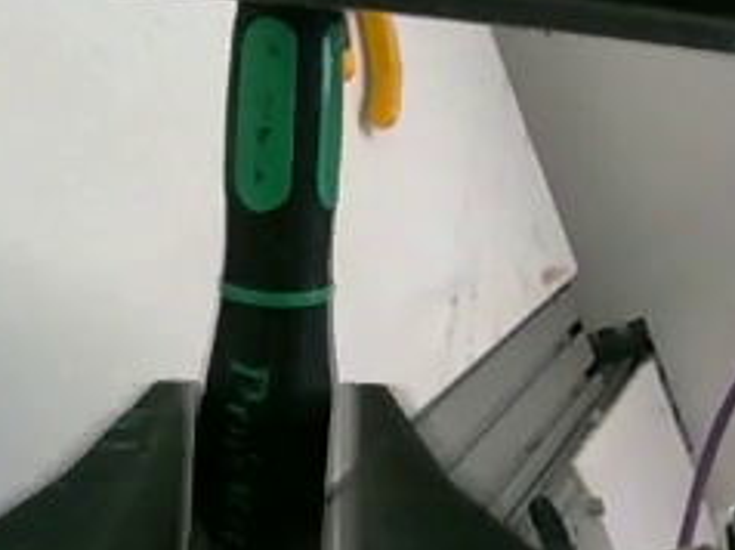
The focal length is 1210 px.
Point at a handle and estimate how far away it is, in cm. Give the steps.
Position in the image: (270, 322)
Edges: (213, 344), (330, 352)
Apparent size = sqrt((330 - 213)**2 + (352 - 344)**2) = 117 px
Actual size ~ 1.3 cm
Distance = focal length * actual size / apparent size = 1210 * 1.3 / 117 = 13.4 cm
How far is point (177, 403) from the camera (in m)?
0.136
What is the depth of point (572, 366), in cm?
70.9
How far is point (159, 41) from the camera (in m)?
0.425
